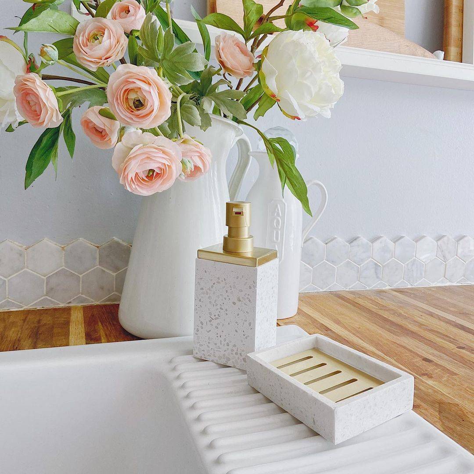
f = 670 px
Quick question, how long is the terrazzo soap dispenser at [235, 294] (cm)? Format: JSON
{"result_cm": 17.5}
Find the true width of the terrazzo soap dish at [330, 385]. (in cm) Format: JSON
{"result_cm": 8.9}
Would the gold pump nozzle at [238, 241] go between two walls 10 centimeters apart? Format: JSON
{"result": true}
